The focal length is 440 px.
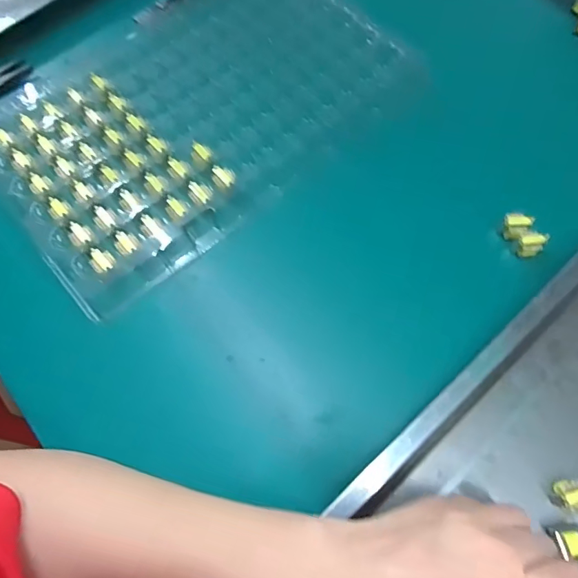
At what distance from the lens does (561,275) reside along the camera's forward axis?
30.1 cm

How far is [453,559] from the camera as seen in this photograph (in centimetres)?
19.7

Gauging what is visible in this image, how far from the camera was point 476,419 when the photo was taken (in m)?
0.28

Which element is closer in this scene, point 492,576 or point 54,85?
point 492,576

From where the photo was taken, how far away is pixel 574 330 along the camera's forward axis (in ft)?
0.99

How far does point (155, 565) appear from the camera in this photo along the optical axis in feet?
0.76

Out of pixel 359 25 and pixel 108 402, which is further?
pixel 359 25

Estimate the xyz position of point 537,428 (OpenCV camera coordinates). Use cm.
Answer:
(16.8, 9.5, 28.4)

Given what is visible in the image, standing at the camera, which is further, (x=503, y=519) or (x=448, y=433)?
(x=448, y=433)

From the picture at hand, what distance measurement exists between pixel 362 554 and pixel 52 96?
1.405ft

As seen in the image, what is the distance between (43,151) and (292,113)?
20.9 cm

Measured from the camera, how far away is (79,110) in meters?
0.39

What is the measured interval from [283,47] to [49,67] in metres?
0.22

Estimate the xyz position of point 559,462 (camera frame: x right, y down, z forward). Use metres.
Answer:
(0.180, 0.115, 0.277)

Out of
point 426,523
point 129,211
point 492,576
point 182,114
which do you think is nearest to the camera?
point 492,576

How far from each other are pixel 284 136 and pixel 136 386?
245 mm

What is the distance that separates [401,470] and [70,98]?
1.323 feet

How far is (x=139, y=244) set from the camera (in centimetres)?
33.6

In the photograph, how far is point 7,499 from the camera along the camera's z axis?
216mm

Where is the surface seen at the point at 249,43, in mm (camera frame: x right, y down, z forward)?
(-36, -226, 412)

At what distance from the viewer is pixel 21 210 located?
1.162 ft

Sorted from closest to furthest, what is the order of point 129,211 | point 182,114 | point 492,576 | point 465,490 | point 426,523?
point 492,576 < point 426,523 < point 465,490 < point 129,211 < point 182,114

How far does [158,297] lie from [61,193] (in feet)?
0.38
